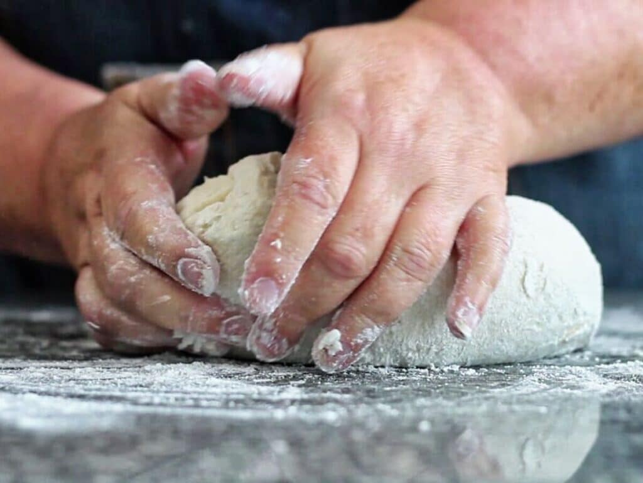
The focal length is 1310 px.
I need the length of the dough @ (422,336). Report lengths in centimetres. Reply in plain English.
From one end to the other, the dough @ (422,336) is roughly 22.5 centimetres.
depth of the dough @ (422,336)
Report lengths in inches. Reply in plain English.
The dough @ (422,336) appears at a camera distance of 26.3 inches.
